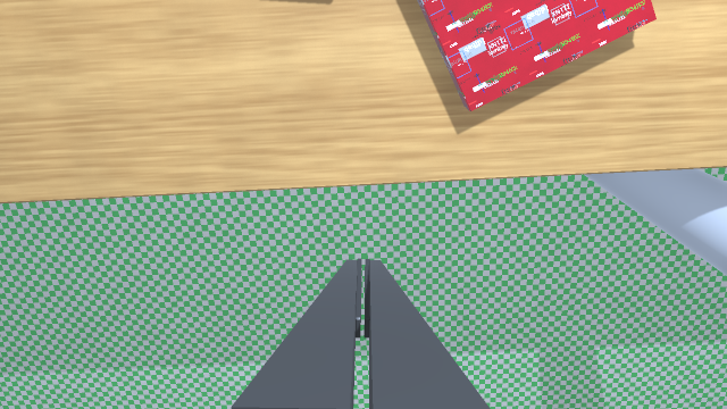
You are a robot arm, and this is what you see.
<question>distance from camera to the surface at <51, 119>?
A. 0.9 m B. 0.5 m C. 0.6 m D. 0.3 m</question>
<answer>B</answer>
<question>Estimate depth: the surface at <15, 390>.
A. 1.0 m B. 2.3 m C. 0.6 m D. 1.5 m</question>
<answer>D</answer>
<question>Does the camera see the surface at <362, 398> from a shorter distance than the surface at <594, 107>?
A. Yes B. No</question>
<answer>B</answer>
